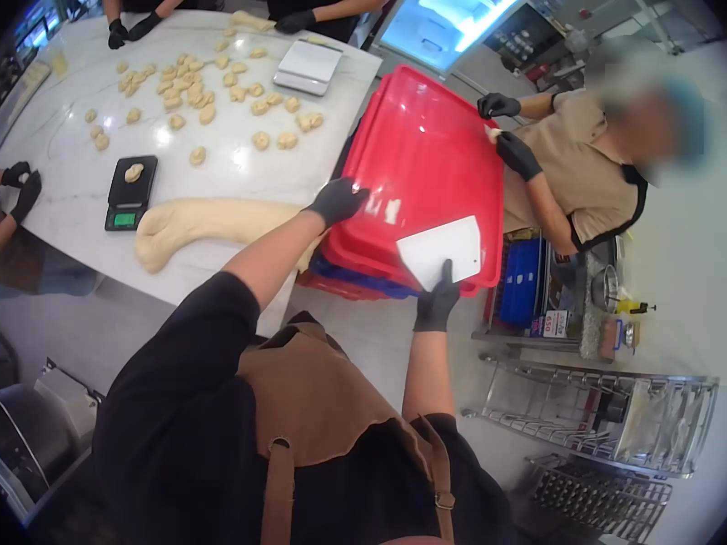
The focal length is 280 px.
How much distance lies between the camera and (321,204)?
51.5 cm

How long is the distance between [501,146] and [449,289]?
422mm

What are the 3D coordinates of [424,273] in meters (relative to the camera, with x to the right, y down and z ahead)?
(0.128, 0.003, 0.578)

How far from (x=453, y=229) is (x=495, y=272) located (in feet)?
0.601

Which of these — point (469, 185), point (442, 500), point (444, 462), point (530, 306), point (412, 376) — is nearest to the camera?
point (442, 500)

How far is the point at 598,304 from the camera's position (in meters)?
1.041

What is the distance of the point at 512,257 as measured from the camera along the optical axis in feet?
6.277

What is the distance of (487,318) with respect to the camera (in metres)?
1.900

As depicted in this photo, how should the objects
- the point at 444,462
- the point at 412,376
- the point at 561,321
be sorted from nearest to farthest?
the point at 444,462 < the point at 412,376 < the point at 561,321

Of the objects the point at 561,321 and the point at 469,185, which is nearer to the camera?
the point at 469,185

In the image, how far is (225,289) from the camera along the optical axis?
353 millimetres

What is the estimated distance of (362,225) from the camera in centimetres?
56.5

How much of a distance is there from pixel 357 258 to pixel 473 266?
0.255m

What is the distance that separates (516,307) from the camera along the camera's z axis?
175.2 centimetres

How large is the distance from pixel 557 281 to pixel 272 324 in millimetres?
1983

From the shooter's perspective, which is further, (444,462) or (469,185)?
(469,185)

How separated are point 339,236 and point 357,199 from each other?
8.4cm

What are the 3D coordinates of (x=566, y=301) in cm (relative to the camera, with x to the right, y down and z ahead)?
(149.9, 21.0, 167.4)

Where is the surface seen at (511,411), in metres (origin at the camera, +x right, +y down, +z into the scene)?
(1.322, 1.245, 2.027)

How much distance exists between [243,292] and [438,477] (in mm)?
338

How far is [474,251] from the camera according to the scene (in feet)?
1.933

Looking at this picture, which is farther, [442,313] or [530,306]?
[530,306]

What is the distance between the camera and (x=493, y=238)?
672mm
